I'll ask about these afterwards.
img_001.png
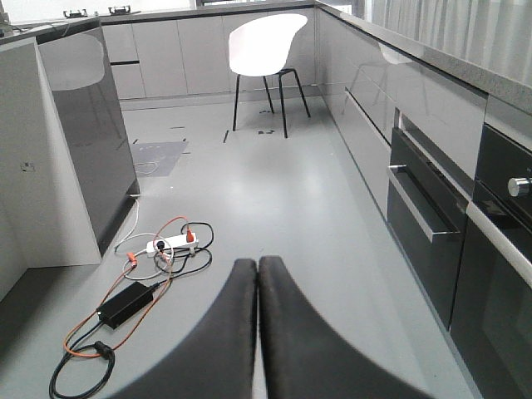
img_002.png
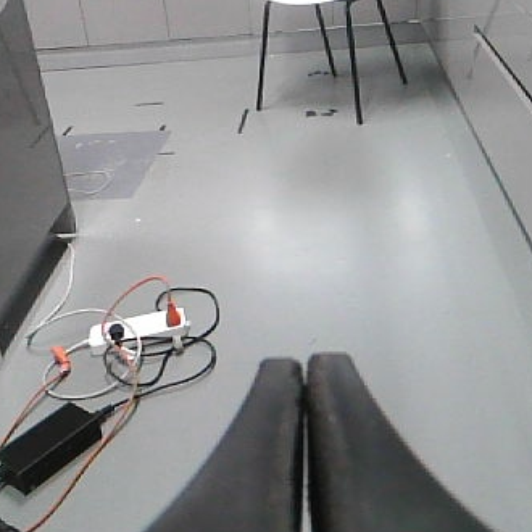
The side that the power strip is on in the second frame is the left.
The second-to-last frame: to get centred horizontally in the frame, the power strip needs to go right.
